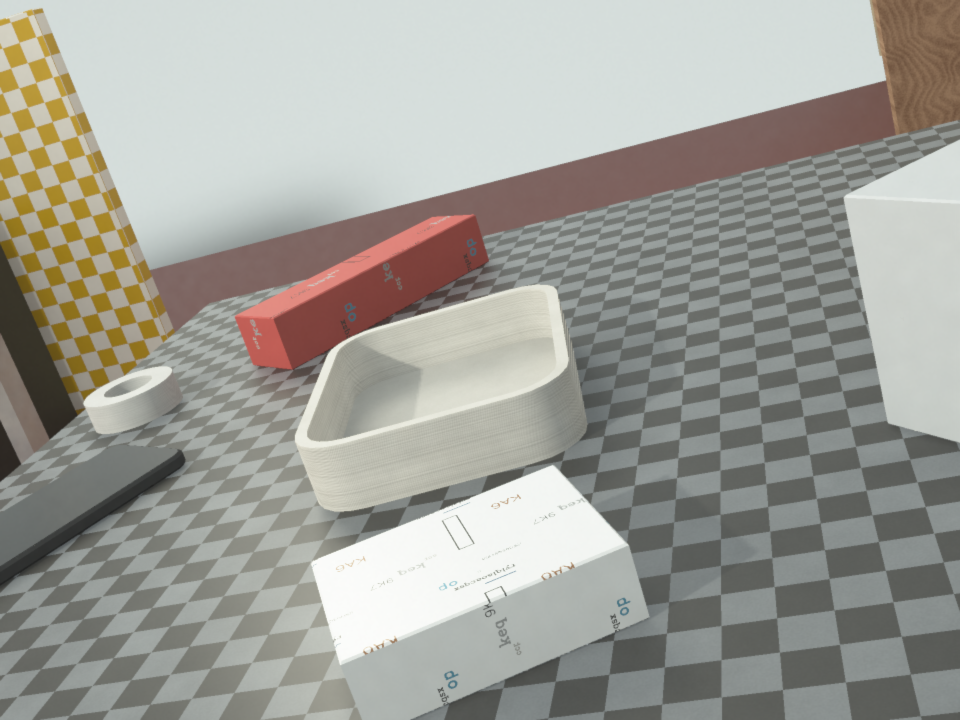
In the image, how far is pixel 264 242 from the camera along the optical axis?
5613 millimetres

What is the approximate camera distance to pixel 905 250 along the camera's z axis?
1.304 ft

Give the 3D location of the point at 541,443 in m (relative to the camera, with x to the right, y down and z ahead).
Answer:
(0.027, 0.036, 0.501)

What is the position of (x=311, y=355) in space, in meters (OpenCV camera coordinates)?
(-0.108, -0.003, 0.745)

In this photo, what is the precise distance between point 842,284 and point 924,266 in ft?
0.66

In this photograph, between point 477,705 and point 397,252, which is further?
point 397,252

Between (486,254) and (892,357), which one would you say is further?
(486,254)

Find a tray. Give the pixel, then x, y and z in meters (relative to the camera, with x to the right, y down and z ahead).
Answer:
[439, 380], at (-0.022, 0.011, 0.629)

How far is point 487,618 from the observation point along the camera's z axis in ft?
1.17

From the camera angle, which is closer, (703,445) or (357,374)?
(703,445)

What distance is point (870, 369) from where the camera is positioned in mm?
491

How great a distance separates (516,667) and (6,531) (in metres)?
0.34

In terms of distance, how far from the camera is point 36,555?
56.5 centimetres

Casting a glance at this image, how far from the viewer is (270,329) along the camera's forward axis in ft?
2.41

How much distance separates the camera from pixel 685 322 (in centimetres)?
60.9

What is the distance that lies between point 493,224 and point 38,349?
70.68 inches

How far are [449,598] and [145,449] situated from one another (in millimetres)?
340

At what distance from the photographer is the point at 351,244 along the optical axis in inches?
195.63
